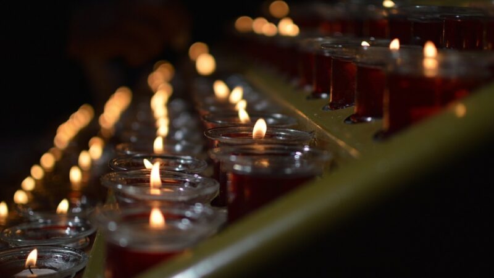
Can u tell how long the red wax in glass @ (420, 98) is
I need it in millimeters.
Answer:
52
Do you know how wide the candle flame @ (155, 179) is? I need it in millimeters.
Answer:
7
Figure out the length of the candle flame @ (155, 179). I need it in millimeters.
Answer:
18
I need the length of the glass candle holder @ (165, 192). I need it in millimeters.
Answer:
68
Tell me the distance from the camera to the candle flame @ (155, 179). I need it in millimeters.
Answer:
647
